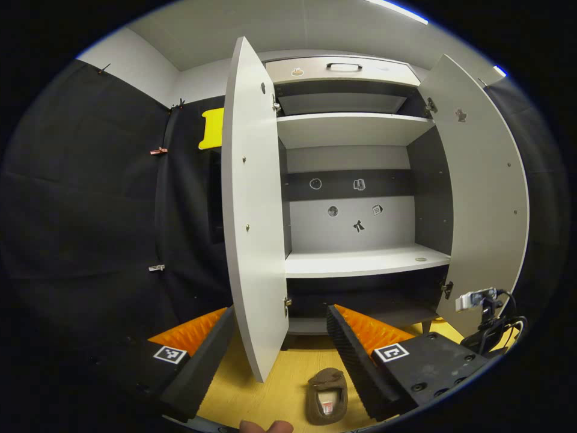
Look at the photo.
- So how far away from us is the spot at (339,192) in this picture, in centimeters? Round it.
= 71
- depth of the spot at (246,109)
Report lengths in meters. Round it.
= 0.25
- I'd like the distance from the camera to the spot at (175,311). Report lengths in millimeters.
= 839
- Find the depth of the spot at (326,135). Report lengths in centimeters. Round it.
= 59
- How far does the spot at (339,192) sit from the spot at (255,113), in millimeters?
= 499
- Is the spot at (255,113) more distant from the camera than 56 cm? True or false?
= False.
